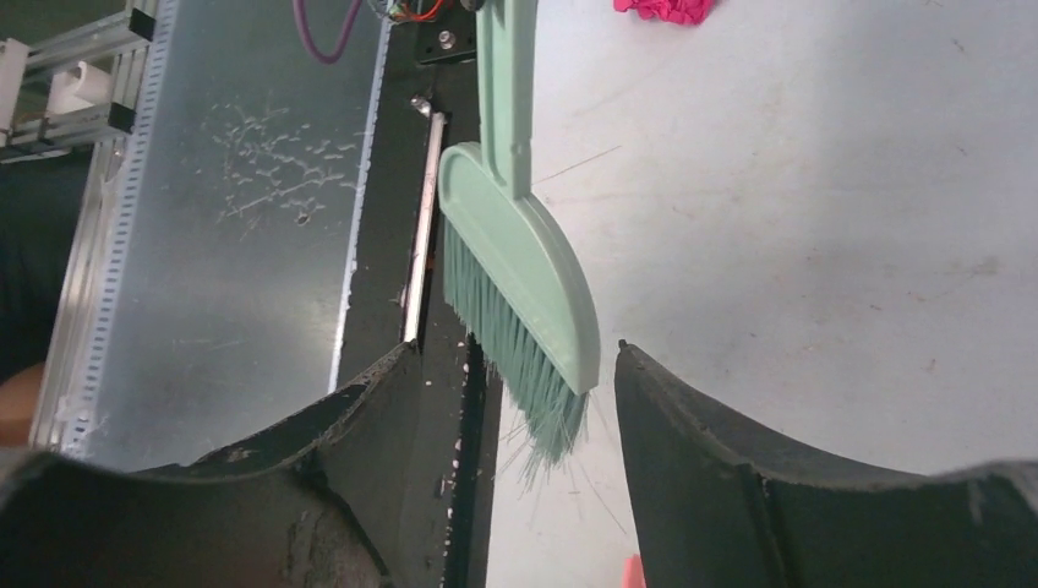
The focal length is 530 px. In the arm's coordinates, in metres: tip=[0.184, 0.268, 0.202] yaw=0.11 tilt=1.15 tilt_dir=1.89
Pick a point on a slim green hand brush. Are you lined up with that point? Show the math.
Slim green hand brush: at (517, 284)
Where the gripper would land if it went straight down: (560, 362)
Gap right in the picture: about -0.019 m
Gap up in the picture: about 0.030 m
Picture right, in the arm's axes = (cos(yaw), sin(yaw)) = (cos(0.11), sin(0.11)) = (0.994, 0.110)
Picture up, in the arm's axes = (-sin(yaw), cos(yaw)) = (-0.110, 0.994)
Move = gap right * picture right + gap up * picture up = -0.019 * (0.994, 0.110) + 0.030 * (-0.110, 0.994) = (-0.022, 0.028) m
New position = tip + move = (0.184, 0.268) + (-0.022, 0.028) = (0.162, 0.296) m
Length of the move = sqrt((-0.022)^2 + 0.028^2) = 0.036 m
Lined up (within 0.02 m)? 0.036 >= 0.02, so no
